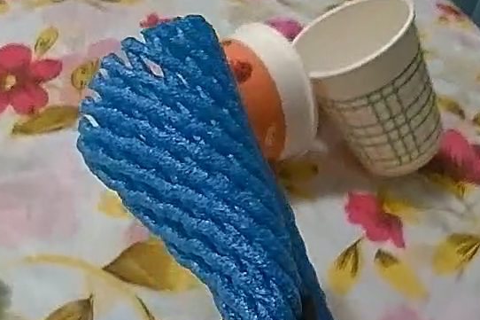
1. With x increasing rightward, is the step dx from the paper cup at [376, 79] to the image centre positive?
no
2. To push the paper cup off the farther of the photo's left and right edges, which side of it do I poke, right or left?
right
